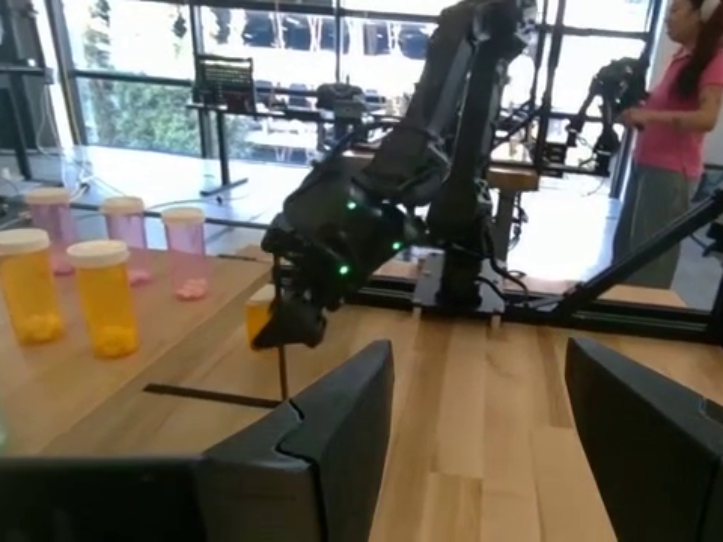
Question: how much further forward from fingertips to the bottle at (95, 256)
Answer in centimetres. No need to be exact. Answer in a sentence.
Answer: Counting only the direction the gripper points, the bottle at (95, 256) is ahead of the jaw tips by 13 centimetres.

Question: How far is it, along the gripper's heading, from the fingertips to the white cap at (12, 241) (centimetres)? No need to be exact. Answer in a sentence.
Answer: The approach-axis offset between the TCP and the white cap at (12, 241) is 15 centimetres.

Question: Does the end effector have to travel left to line up with the bottle at (95, 256)? Reply YES or NO.
Answer: YES

